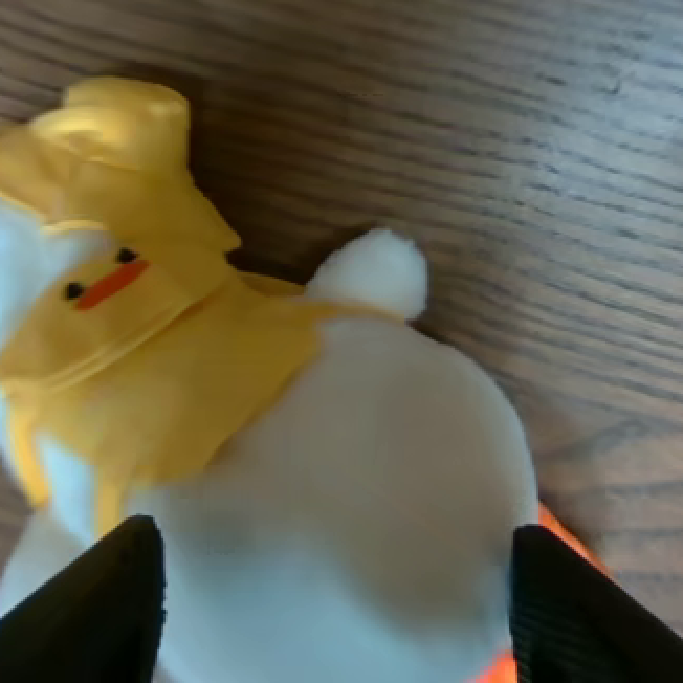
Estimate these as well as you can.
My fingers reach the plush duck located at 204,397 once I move 2 centimetres left, 2 centimetres up and 1 centimetre forward.
